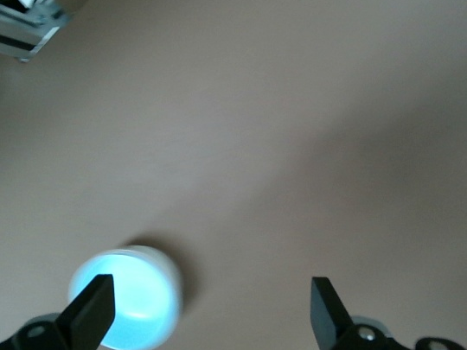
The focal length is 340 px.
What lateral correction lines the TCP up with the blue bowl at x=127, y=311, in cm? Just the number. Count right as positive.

-12.4

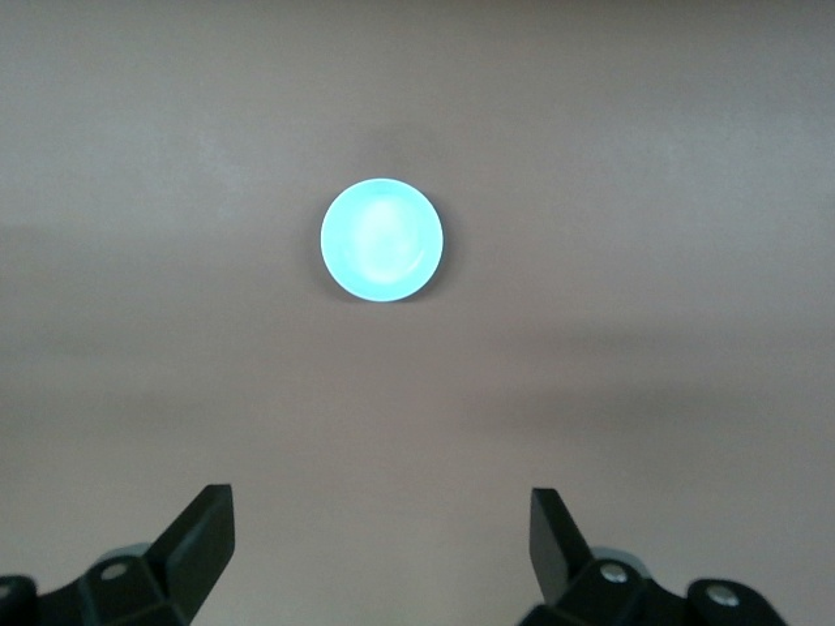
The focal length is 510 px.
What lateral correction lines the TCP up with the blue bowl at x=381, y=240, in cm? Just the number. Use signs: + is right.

-2.7

